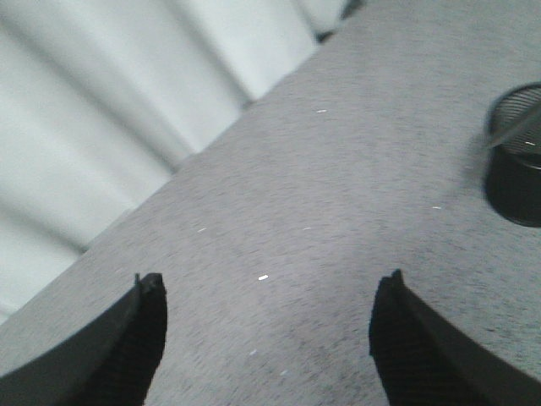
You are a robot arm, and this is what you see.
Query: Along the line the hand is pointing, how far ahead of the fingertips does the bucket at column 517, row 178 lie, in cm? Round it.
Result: 22
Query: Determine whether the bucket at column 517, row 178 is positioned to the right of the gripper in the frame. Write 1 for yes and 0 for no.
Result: 1
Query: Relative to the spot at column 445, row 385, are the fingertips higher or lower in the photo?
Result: higher
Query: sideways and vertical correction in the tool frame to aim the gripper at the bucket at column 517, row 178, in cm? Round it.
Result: 20 to the right, 4 down
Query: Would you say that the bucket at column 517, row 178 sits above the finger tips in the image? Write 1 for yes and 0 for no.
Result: 1
